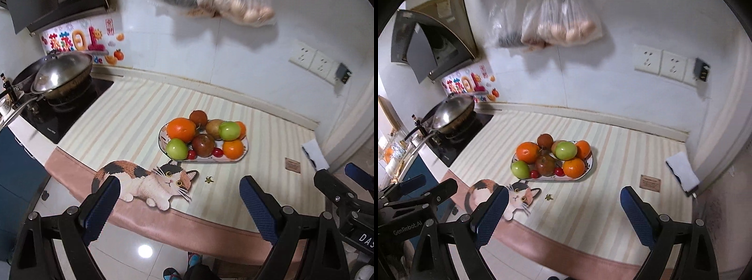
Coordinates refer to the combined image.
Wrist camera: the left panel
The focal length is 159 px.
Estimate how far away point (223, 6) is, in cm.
31.3
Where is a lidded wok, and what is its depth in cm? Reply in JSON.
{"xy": [61, 75], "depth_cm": 45.6}
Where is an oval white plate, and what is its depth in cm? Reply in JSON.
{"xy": [245, 149], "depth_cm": 45.3}
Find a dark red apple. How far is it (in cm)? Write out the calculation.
Location: (203, 145)
Opposite edges: (196, 135), (211, 154)
Apparent span = √((211 - 196)² + (154 - 135)²) = 24 px
True span ≈ 6.6 cm
Distance from the camera = focal length · true span / apparent span = 159 · 6.6 / 24 = 43.7 cm
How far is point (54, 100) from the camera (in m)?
0.512
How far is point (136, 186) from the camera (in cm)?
39.6
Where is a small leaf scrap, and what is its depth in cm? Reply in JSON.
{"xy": [208, 179], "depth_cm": 41.6}
